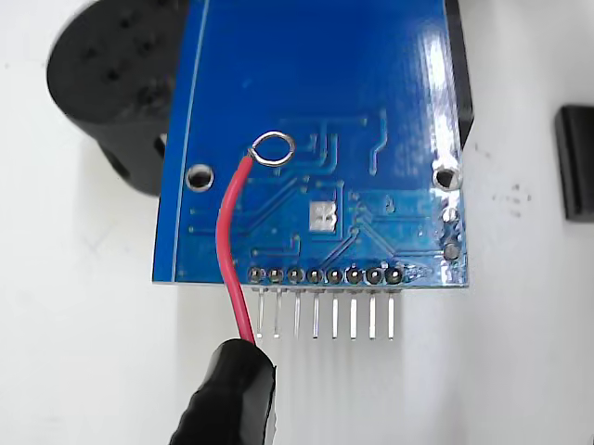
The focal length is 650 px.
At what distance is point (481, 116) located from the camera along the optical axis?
0.262m

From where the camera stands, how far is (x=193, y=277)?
0.172 metres

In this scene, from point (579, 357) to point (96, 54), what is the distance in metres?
0.216

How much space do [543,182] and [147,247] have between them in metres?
0.166

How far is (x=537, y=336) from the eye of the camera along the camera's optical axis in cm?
23.4

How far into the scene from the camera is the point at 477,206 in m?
0.251

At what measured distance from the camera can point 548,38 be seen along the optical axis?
272 mm

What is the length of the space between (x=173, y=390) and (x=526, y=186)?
16.5 centimetres

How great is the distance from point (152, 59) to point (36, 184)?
0.103 m

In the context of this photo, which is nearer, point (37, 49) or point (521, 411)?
point (521, 411)

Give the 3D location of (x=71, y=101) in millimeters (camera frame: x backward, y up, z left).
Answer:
(-200, 42, 82)

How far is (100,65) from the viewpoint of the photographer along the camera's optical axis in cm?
20.4

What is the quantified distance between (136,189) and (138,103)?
67 mm

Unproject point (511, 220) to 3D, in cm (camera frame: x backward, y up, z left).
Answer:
(-24.8, 0.2, -8.0)

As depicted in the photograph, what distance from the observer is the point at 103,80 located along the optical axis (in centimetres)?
20.3

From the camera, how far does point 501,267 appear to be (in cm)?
24.3

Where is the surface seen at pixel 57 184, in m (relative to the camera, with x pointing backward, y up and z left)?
(-0.266, 0.018, 0.116)

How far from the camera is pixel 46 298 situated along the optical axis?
9.88 inches

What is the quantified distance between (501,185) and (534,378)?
8.0cm

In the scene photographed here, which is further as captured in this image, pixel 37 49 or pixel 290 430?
pixel 37 49
